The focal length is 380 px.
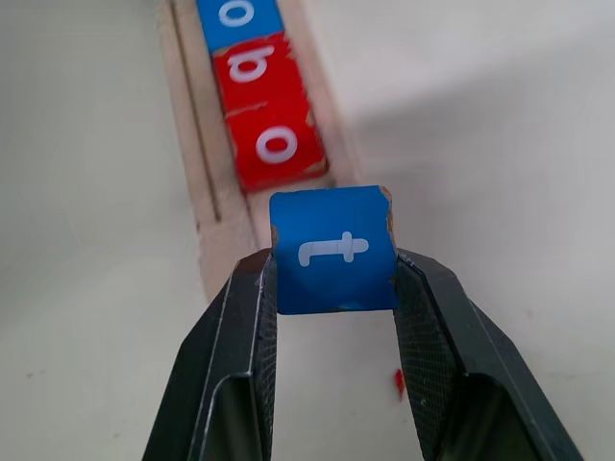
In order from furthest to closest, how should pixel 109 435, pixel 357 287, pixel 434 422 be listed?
pixel 109 435 > pixel 357 287 > pixel 434 422

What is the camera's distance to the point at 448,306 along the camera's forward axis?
0.068m

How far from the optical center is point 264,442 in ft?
0.225

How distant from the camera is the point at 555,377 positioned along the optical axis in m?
0.128

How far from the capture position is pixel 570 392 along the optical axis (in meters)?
0.126

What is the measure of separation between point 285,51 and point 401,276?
4.36 inches

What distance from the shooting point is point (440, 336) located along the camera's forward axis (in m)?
0.065

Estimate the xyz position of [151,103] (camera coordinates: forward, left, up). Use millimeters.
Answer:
(168, 68, 57)

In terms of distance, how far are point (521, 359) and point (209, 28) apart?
16.3 centimetres

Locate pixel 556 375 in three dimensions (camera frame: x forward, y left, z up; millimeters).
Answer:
(128, -87, -50)

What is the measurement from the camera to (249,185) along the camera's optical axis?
14.3cm

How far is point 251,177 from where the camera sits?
0.465ft

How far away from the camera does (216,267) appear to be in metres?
0.144

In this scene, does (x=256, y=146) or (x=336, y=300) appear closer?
(x=336, y=300)

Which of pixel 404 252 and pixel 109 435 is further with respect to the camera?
pixel 109 435

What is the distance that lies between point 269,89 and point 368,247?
86mm

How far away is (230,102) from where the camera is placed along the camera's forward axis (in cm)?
14.9

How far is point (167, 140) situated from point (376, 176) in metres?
0.090

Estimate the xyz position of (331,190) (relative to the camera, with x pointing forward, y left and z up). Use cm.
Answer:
(10.2, -0.8, 1.1)

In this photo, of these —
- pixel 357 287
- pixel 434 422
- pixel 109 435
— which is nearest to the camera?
pixel 434 422

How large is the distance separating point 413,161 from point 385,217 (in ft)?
0.212

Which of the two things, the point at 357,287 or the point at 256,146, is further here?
the point at 256,146
